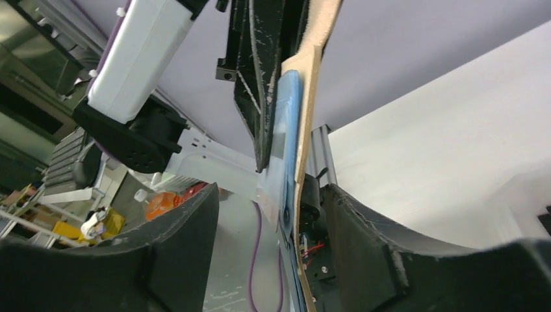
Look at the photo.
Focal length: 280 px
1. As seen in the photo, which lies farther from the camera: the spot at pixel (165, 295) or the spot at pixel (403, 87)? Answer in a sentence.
Comparing the spot at pixel (403, 87) and the spot at pixel (165, 295), the more distant object is the spot at pixel (403, 87).
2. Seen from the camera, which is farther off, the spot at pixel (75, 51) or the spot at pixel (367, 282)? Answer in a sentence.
Comparing the spot at pixel (367, 282) and the spot at pixel (75, 51), the more distant object is the spot at pixel (75, 51).
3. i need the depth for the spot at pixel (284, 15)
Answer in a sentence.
The distance between the lens and the spot at pixel (284, 15) is 163 mm.
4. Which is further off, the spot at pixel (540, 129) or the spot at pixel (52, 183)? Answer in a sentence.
Seen from the camera, of the spot at pixel (540, 129) and the spot at pixel (52, 183) the further one is the spot at pixel (52, 183).
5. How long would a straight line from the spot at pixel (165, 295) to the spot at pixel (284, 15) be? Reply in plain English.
Straight-line distance, the spot at pixel (165, 295) to the spot at pixel (284, 15): 152 mm.
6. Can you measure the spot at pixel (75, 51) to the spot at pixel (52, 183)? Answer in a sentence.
As the crow flies, the spot at pixel (75, 51) to the spot at pixel (52, 183) is 348 mm.
